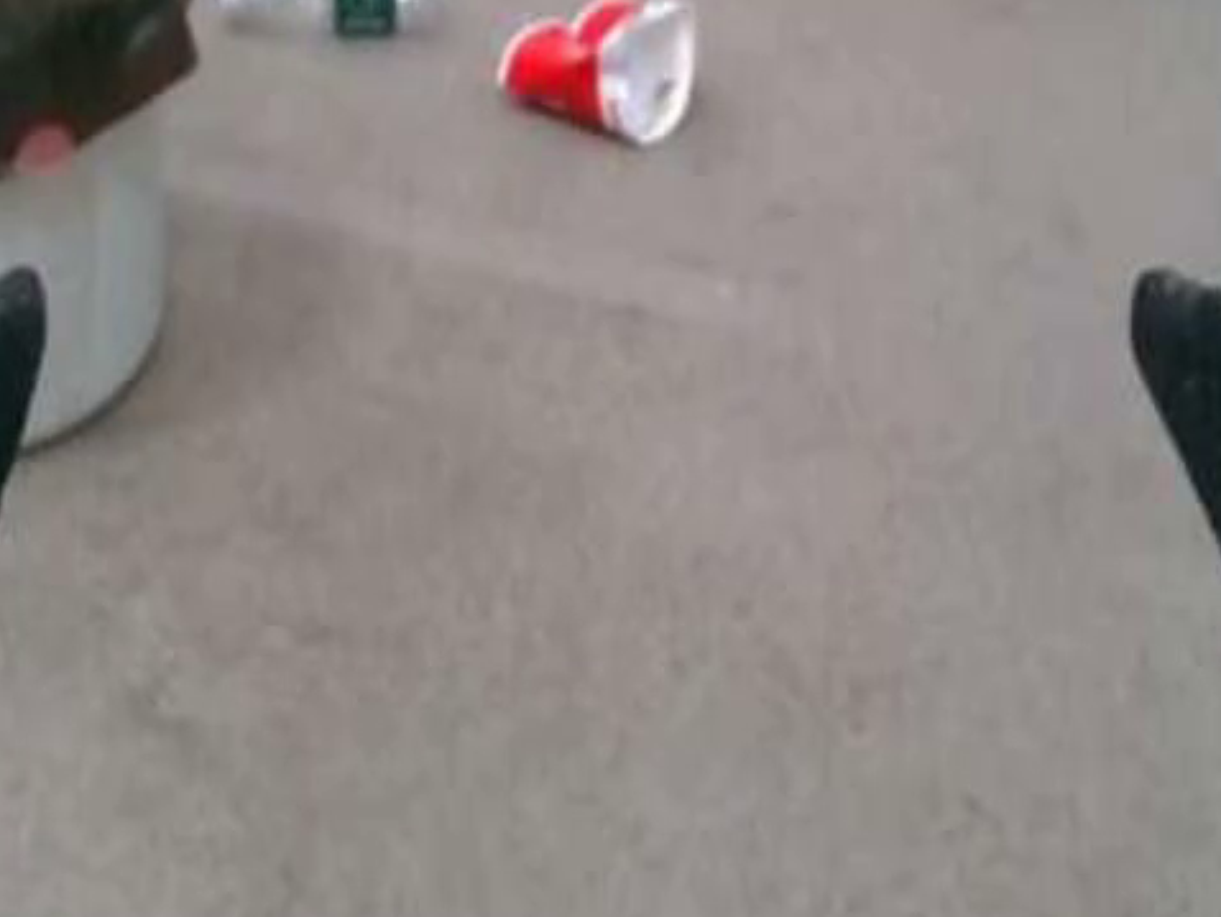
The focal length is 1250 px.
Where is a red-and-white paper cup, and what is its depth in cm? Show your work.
Pixel: (611, 70)
Opposite edges: (499, 67), (693, 67)
Span in the image = 693 − 499 = 194 px
Real span ≈ 14.8 cm
Depth = focal length × real span ÷ span in the image = 1250 × 14.8 ÷ 194 = 95.4 cm
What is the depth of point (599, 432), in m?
0.669
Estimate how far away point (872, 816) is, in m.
0.495
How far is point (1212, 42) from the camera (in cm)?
116.1
